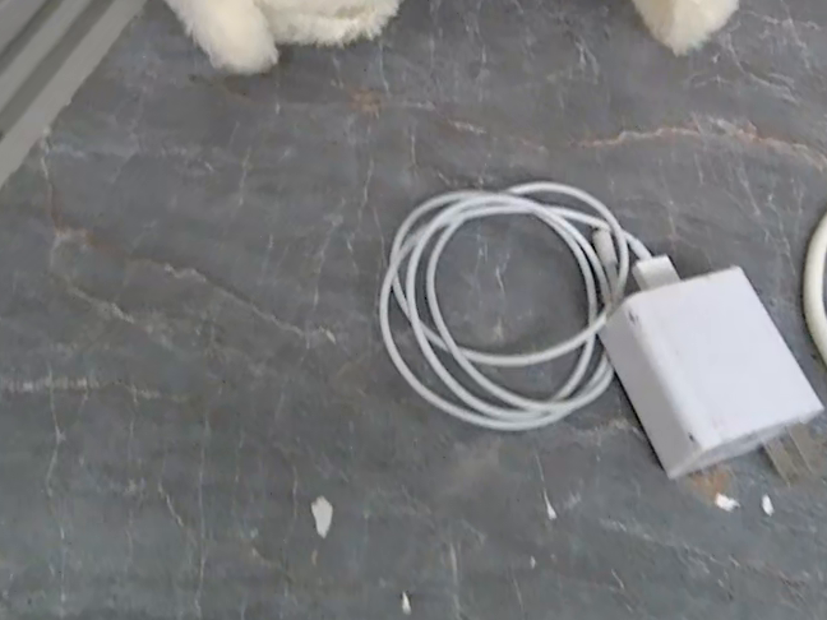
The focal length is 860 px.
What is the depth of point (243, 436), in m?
0.269
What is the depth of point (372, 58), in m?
0.356
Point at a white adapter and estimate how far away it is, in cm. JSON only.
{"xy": [717, 385], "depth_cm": 26.4}
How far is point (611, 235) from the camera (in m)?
0.318
